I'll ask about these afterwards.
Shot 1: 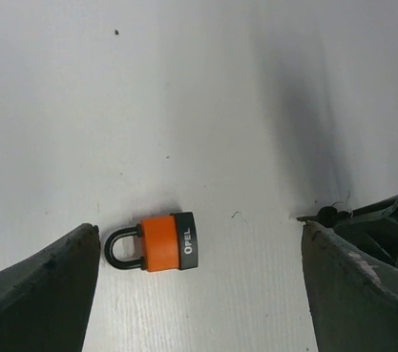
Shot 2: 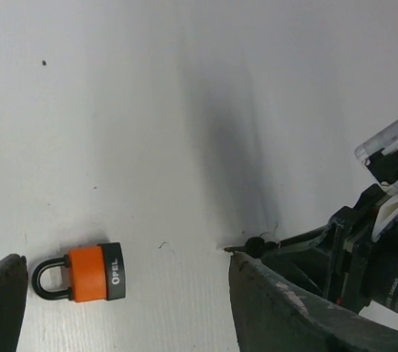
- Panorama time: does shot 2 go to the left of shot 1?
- No.
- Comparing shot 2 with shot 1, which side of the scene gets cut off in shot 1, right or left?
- Right.
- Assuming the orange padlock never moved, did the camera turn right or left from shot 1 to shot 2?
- Right.
